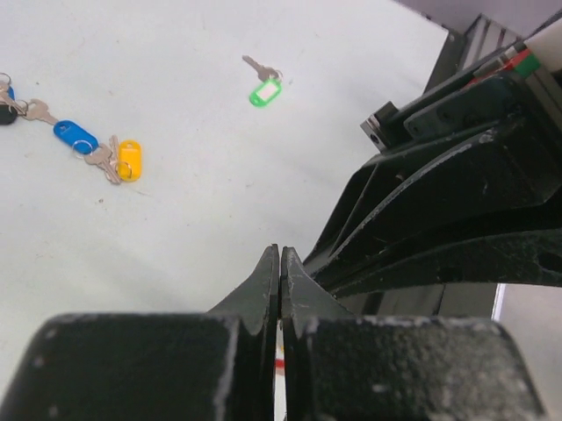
(1) Which side edge, left or right, would the yellow-tagged key at (129,164) leave the frame through if it took the longest horizontal path out?
Solution: Right.
(2) Pulling a blind down over this picture from the top, which disappears first: the green key at (264,94) or the yellow-tagged key at (129,164)?
Solution: The green key.
(3) If the black key at (9,113) were nudged slightly to the left from the camera's view, would the black key at (9,113) and the green key at (264,94) end up closer together or further apart?
Solution: Further apart.
(4) Which direction in the picture, right or left, would the yellow-tagged key at (129,164) travel if it were pushed directly toward the gripper?
Solution: Right.
(5) If this photo were flipped top-to-bottom, on which side of centre would the black key at (9,113) be: right or left?
Solution: Left.
